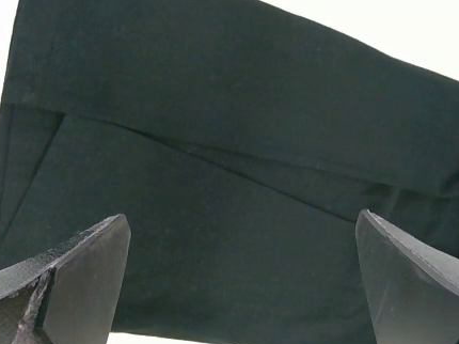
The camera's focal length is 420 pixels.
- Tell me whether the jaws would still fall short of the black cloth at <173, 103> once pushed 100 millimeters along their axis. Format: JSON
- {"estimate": true}
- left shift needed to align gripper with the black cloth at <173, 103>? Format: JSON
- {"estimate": true}
